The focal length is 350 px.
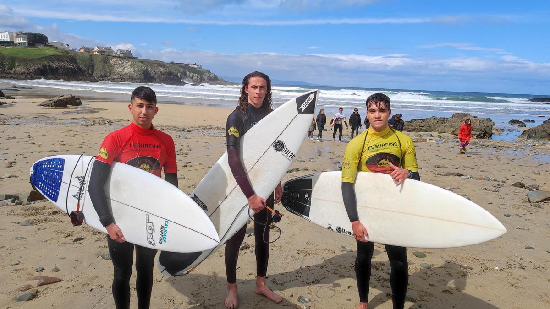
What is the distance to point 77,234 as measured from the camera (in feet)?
13.2

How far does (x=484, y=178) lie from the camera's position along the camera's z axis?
25.1ft

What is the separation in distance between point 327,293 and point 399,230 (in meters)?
0.91

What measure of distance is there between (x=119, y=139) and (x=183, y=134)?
9.92 metres

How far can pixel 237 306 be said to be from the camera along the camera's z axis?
284 cm

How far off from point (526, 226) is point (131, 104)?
17.2 ft

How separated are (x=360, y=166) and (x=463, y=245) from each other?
1.00 meters

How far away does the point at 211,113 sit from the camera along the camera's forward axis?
64.5ft

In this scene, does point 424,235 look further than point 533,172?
No

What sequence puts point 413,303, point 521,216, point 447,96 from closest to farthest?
point 413,303, point 521,216, point 447,96

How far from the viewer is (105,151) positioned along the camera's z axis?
7.25 feet

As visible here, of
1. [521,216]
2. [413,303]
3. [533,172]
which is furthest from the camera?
[533,172]

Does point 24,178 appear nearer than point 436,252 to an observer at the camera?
No

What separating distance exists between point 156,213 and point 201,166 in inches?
193

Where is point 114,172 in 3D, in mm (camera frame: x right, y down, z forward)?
(-1098, 125, 2365)

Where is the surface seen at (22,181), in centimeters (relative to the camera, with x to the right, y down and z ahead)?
(-408, 44, 560)

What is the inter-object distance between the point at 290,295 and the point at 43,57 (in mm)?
77312

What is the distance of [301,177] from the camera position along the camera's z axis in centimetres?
334

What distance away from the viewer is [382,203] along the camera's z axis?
9.17ft

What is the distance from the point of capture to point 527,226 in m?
4.82

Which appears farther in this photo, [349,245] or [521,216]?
[521,216]

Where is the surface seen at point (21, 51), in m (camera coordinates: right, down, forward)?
(-49.24, -20.14, 67.31)

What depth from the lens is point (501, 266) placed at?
367 cm
